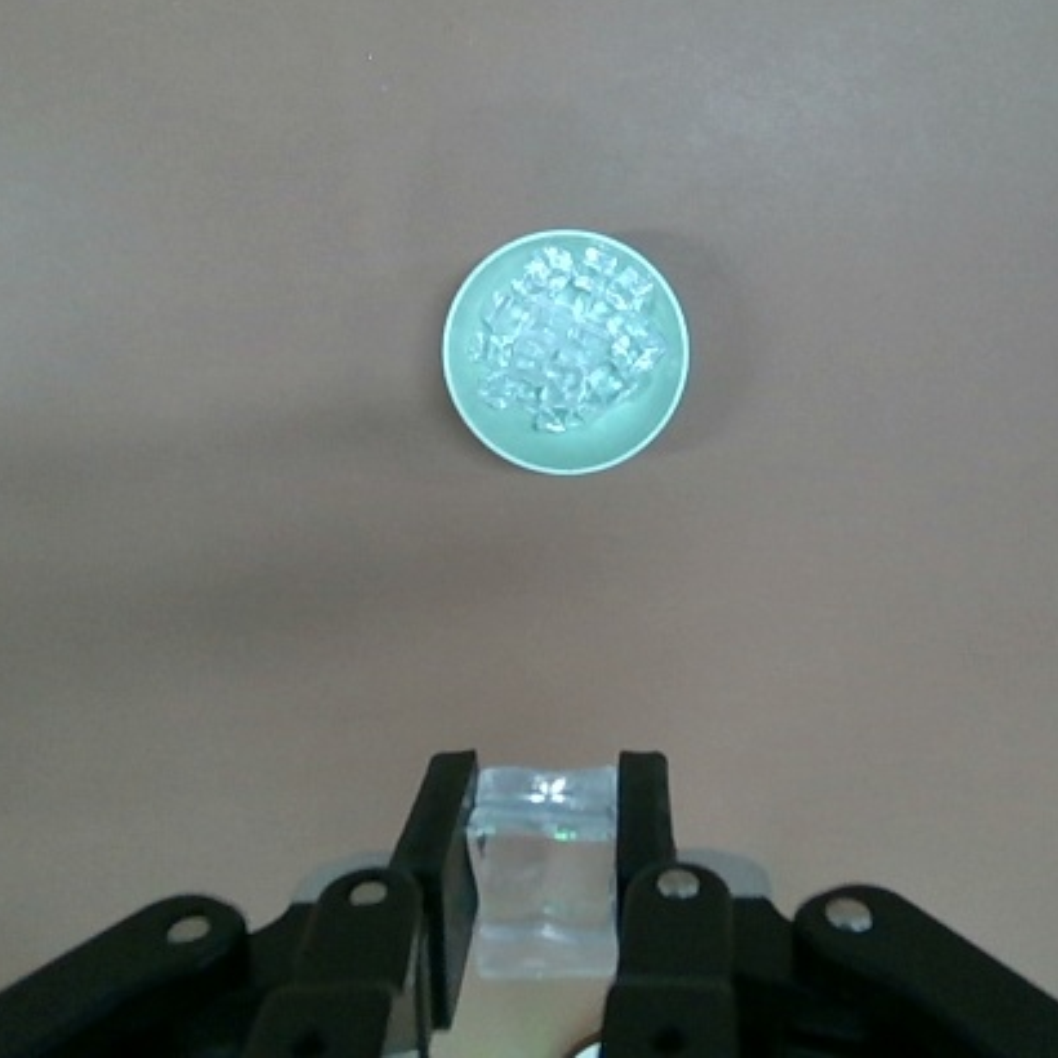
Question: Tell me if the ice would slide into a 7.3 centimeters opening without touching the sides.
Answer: No.

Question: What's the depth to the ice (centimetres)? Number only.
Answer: 57.2

